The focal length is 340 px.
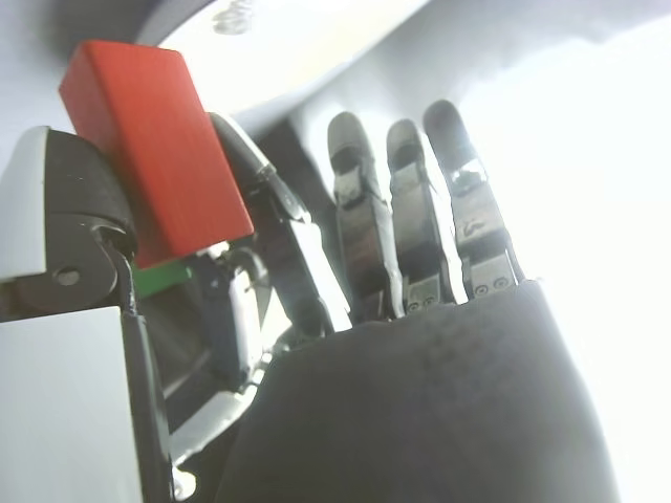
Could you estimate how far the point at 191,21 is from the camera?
0.125 m

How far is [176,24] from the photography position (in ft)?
0.419

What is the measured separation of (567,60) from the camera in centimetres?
35.0

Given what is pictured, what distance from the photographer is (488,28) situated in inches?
14.43

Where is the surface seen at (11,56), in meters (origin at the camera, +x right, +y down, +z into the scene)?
(-0.144, -0.088, 0.136)

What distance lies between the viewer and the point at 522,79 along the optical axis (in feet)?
1.256

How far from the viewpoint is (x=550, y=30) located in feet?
1.117

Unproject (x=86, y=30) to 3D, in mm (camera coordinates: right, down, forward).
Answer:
(-119, -103, 146)

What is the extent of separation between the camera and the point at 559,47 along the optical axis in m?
0.346

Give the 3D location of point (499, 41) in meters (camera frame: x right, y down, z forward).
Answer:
(0.152, -0.244, 0.369)

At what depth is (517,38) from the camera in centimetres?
35.9

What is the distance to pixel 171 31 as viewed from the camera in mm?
128
